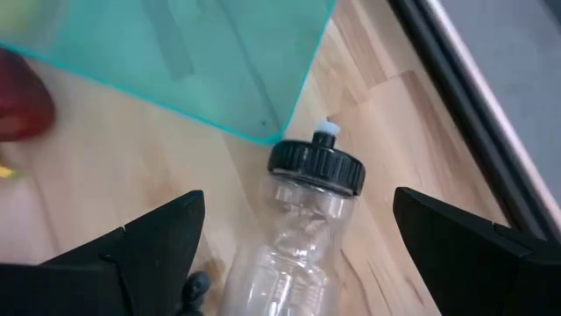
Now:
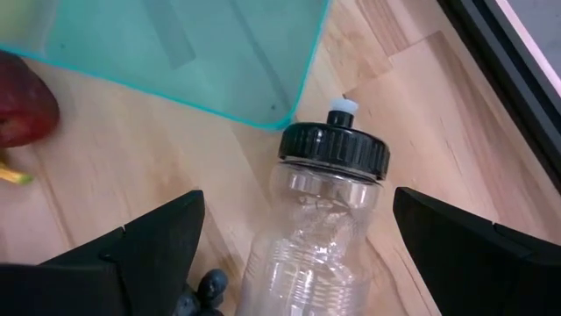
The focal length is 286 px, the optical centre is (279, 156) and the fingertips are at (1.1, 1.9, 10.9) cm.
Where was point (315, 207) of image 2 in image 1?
[297, 216]
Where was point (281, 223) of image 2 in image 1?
[265, 230]
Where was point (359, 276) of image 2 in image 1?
[334, 278]
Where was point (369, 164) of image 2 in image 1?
[347, 180]
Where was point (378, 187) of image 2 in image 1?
[354, 201]
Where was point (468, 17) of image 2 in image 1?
[436, 62]
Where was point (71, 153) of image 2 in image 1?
[63, 152]
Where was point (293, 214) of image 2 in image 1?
[276, 222]
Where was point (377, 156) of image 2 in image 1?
[354, 174]
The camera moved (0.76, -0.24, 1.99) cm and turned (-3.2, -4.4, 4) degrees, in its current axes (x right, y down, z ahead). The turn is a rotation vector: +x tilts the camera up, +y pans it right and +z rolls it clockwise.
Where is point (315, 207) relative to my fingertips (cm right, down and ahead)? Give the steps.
In image 1: (297, 216)
Lens distortion: small
Corrected for the turn = (297, 216) rotated by (3.2, 4.4, -4) degrees = (322, 198)
Shift in y = 198 − 207 = -9 px, too small to triangulate
Estimated depth ≈ 15.5 cm
Right of the camera = (x − centre x) × depth / focal length = (315 − 279) × 15.5 / 286 = 2.0 cm
Down from the camera = (y − centre y) × depth / focal length = (207 − 156) × 15.5 / 286 = 2.8 cm
Offset = (right, down, depth) − fingertips = (2.0, 2.8, 15.5) − (1.1, 1.9, 10.9) = (0.9, 0.9, 4.6) cm
Would the fingertips close on that exact spot? no
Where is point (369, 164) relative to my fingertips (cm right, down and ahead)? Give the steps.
In image 1: (347, 180)
Lens distortion: small
Corrected for the turn = (347, 180) rotated by (3.2, 4.4, -4) degrees = (371, 159)
Shift in y = 159 − 164 = -5 px, too small to triangulate
Estimated depth ≈ 15.1 cm
Right of the camera = (x − centre x) × depth / focal length = (369 − 279) × 15.1 / 286 = 4.8 cm
Down from the camera = (y − centre y) × depth / focal length = (164 − 156) × 15.1 / 286 = 0.4 cm
Offset = (right, down, depth) − fingertips = (4.8, 0.4, 15.1) − (1.1, 1.9, 10.9) = (3.7, -1.5, 4.2) cm
Would the fingertips close on that exact spot? no
